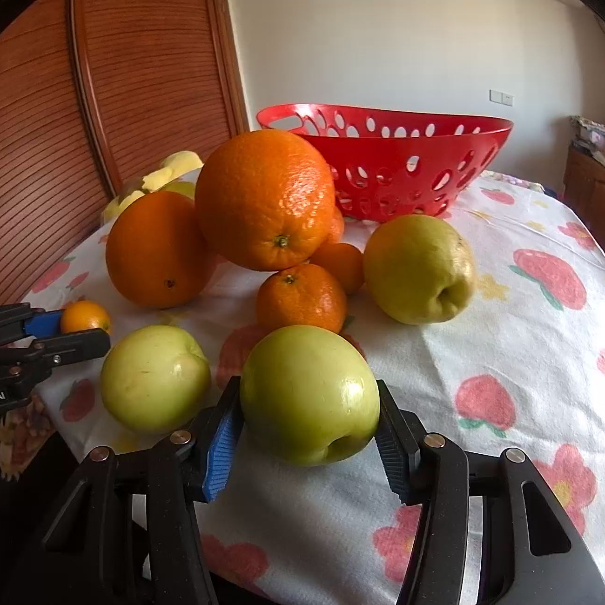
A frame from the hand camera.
For a two-finger grasp, how wide is the green apple @ 307,391 (cm)? No need to be exact. Around 5 centimeters, I'd say.
Camera-to-mandarin @ 266,187 range (cm)? No need to be exact. The depth is 11 centimeters.
